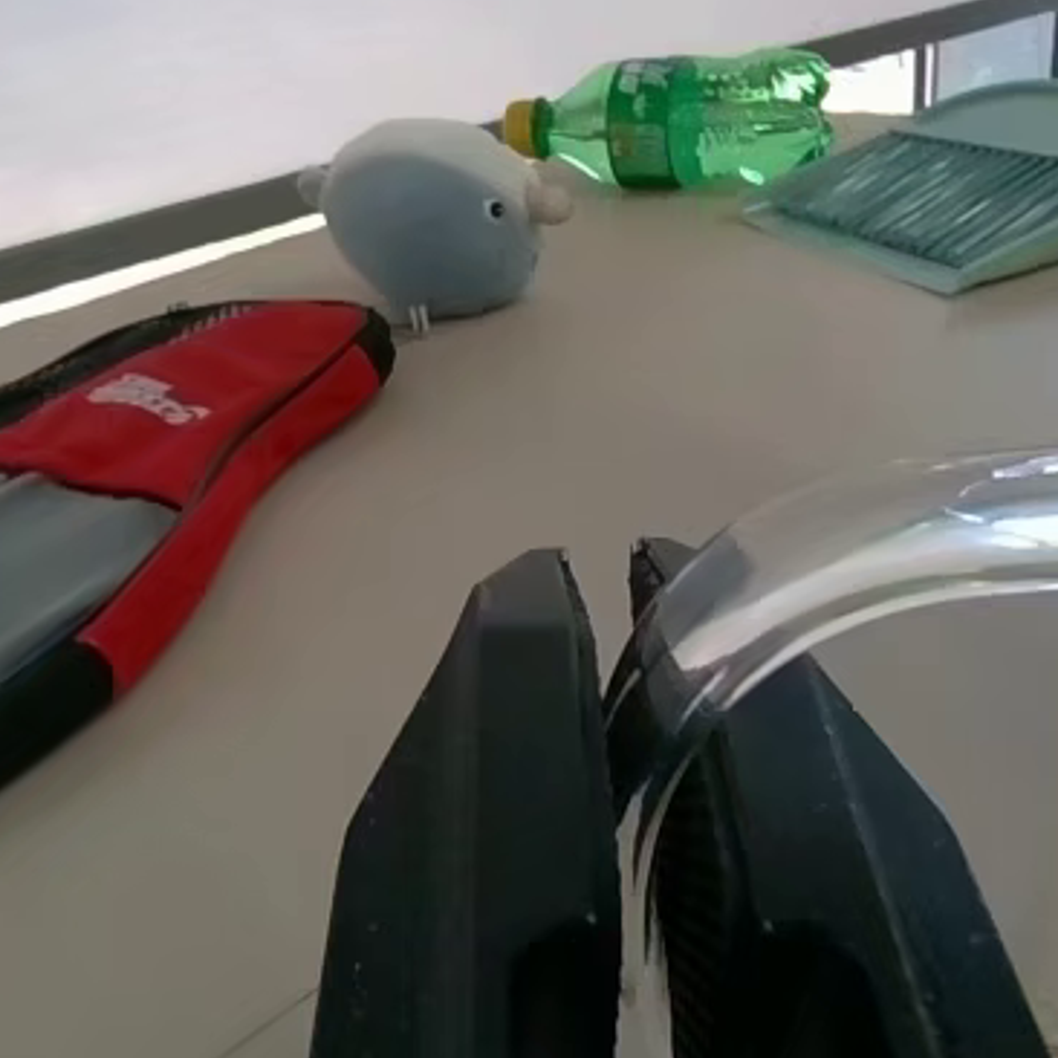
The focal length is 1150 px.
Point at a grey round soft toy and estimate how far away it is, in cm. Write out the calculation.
Location: (435, 212)
Edge pixels: (386, 123), (508, 299)
Span in pixels = sqrt((508 - 386)^2 + (299 - 123)^2) = 214 px
True span ≈ 7.8 cm
Distance = focal length * true span / span in pixels = 1150 * 7.8 / 214 = 41.9 cm
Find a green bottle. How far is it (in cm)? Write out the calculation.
Location: (677, 119)
Edge pixels: (662, 60), (673, 186)
Span in pixels = sqrt((673 - 662)^2 + (186 - 60)^2) = 126 px
True span ≈ 6.1 cm
Distance = focal length * true span / span in pixels = 1150 * 6.1 / 126 = 55.7 cm
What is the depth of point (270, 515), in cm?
30.0
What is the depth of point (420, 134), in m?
0.414
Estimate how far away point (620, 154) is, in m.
0.569
